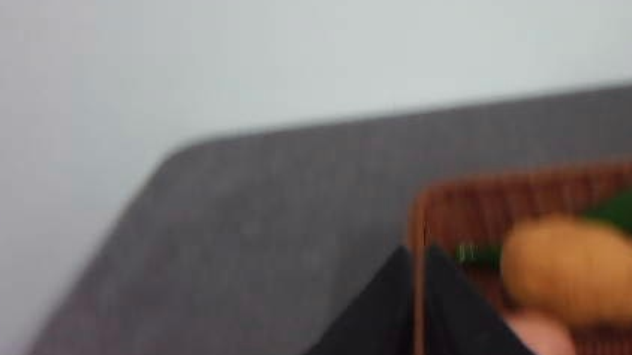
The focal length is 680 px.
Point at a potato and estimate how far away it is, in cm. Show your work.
Pixel: (578, 270)
Edges: (560, 317), (603, 225)
Span in pixels = √((603 - 560)² + (317 - 225)²) = 102 px
True span ≈ 6.0 cm
Distance from the camera = focal length × true span / span in pixels = 680 × 6.0 / 102 = 40.0 cm
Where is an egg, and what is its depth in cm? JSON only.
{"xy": [538, 330], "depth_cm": 36.0}
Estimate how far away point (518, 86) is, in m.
0.77
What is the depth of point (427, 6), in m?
0.72
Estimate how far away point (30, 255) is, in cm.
81.3
